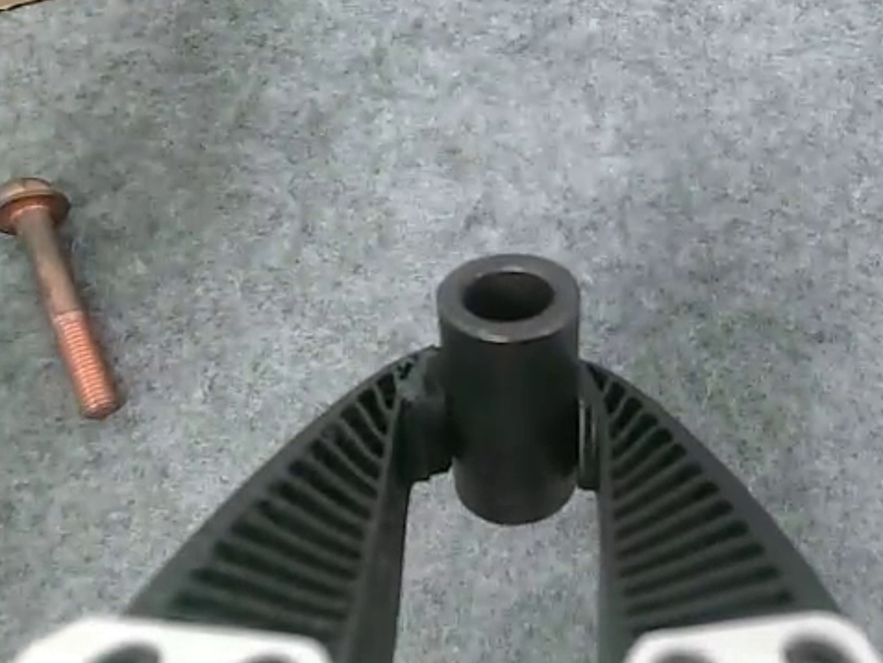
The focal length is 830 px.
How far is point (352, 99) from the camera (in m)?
0.276
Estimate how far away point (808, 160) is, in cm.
26.9
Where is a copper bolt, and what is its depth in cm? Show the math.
Pixel: (28, 212)
Edges: (14, 180), (116, 392)
Size in pixels = √((116 - 14)² + (392 - 180)²) = 235 px
Physical size ≈ 7.0 cm
Distance from the camera = focal length × physical size / size in pixels = 830 × 7.0 / 235 = 24.7 cm
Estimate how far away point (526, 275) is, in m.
0.122
